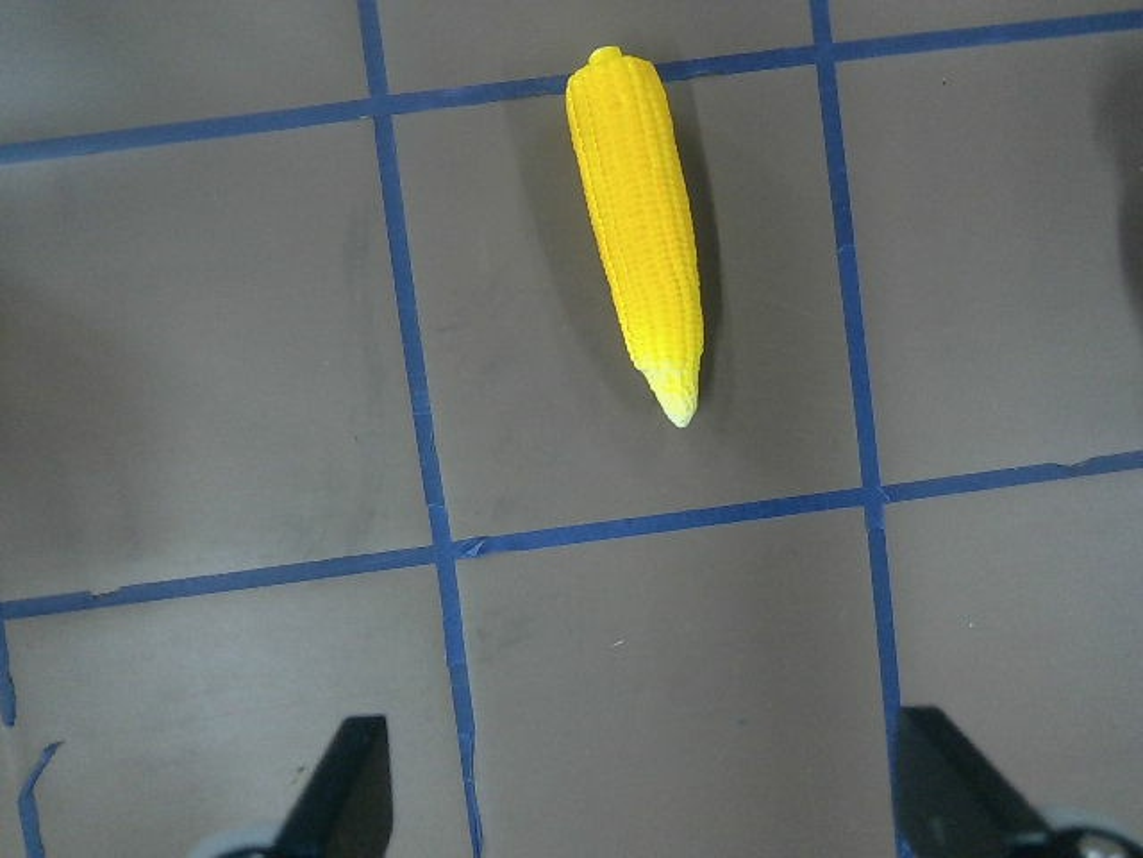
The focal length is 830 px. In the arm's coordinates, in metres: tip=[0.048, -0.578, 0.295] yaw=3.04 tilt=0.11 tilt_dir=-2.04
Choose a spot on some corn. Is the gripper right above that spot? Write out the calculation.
Corn: pixel (617, 97)
Spot straight below the gripper: (581, 539)
Offset right in the image ≈ 0.019 m
Offset up in the image ≈ 0.212 m
Image right, in the arm's axes = (cos(yaw), sin(yaw)) = (cos(3.04), sin(3.04)) = (-0.995, 0.101)
Image up, in the arm's axes = (-sin(yaw), cos(yaw)) = (-0.101, -0.995)
Move = offset right × image right + offset up × image up = 0.019 × (-0.995, 0.101) + 0.212 × (-0.101, -0.995) = (-0.040, -0.209) m
Goal = tip + move = (0.048, -0.578) + (-0.040, -0.209) = (0.008, -0.787) m
Distance to move = √((-0.040)² + (-0.209)²) = 0.213 m
Lined up (within 0.02 m)? 0.213 ≥ 0.02, so no
